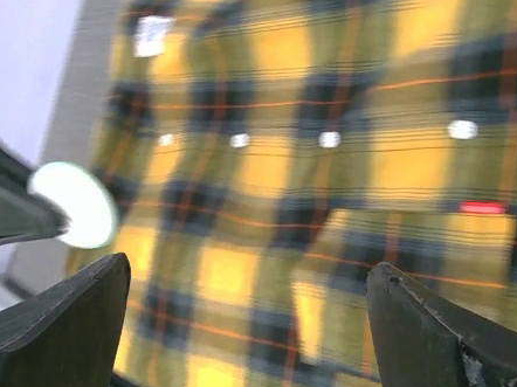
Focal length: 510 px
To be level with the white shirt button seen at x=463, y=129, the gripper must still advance 7.0 inches.
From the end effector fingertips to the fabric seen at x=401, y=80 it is 10.2 inches.
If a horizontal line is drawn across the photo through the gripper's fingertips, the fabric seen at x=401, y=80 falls above it.
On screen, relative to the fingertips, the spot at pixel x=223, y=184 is higher.
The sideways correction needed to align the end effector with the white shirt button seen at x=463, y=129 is 5.6 inches to the right.
